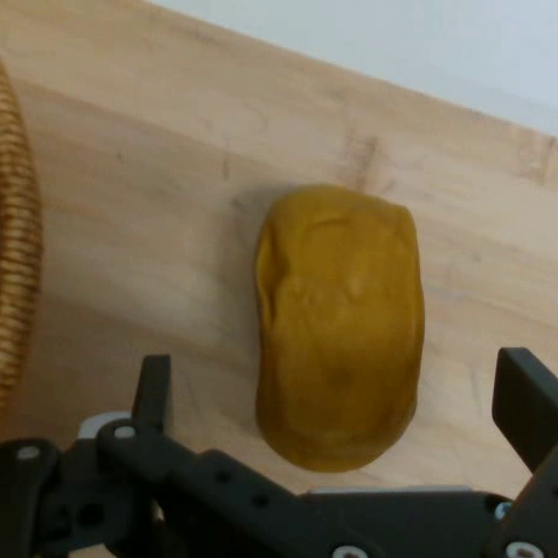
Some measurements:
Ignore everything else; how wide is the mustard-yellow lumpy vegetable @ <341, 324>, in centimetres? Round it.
5

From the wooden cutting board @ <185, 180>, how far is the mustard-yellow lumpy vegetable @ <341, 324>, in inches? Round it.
3

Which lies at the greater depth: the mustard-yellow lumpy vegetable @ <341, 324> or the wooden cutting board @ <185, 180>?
wooden cutting board

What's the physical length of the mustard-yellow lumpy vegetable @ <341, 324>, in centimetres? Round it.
10

